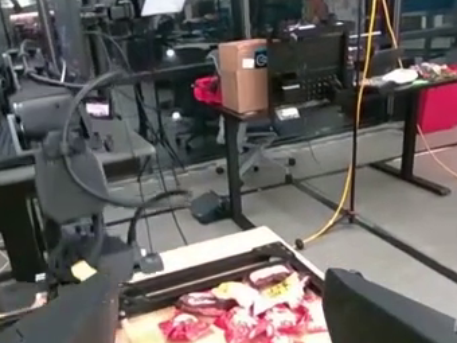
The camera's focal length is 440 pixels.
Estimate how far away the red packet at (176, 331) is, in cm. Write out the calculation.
Real span ≈ 5.7 cm
Edges: (165, 337), (199, 320)
Span in the image = √((199 - 165)² + (337 - 320)²) = 38 px
Distance = focal length × real span / span in the image = 440 × 5.7 / 38 = 66.0 cm
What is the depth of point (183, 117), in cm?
376.1
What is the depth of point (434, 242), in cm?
240.8
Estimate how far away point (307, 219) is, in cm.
282.1
